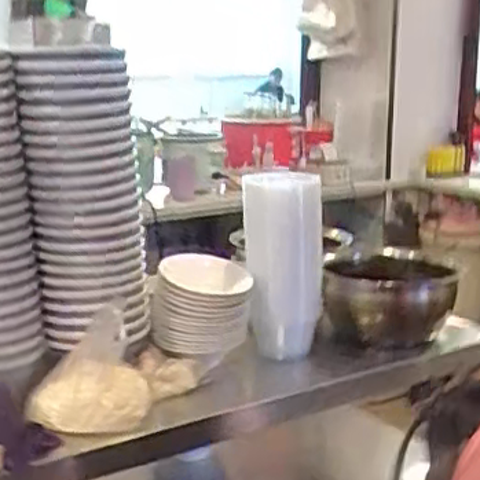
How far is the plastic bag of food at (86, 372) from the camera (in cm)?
125.8
